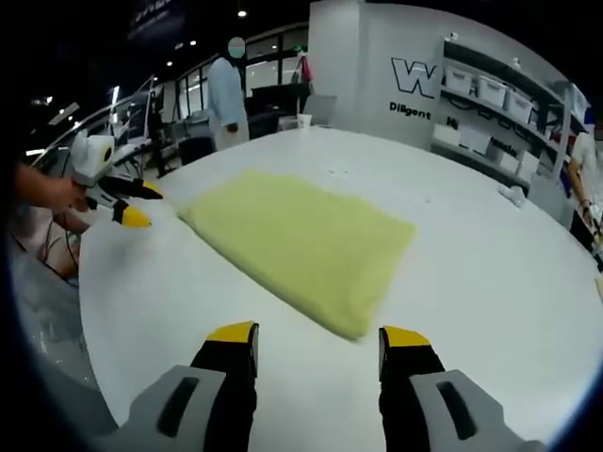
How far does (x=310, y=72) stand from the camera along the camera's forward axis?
6.301 feet

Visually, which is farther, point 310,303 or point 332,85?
point 332,85

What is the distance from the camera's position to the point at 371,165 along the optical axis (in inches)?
20.45

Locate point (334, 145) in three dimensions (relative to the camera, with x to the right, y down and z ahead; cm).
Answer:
(7.8, -32.7, 67.1)

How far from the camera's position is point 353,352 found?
0.15 meters

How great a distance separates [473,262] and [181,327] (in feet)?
1.31

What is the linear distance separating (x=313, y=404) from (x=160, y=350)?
15.7cm

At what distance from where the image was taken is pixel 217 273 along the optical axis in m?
0.22

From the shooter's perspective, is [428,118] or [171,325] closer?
[171,325]

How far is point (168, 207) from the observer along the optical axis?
0.34m

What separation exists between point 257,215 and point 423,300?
265mm

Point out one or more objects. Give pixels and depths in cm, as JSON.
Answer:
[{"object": "garment", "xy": [307, 244], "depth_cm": 26.0}]

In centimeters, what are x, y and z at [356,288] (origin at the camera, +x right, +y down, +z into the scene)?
(4.7, 5.7, 20.5)

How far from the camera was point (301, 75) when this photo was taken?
1.92 m

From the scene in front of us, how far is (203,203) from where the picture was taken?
12.89 inches

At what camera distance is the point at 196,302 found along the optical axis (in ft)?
0.60

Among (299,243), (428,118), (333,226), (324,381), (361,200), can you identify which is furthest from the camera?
(428,118)

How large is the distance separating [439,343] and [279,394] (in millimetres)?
160
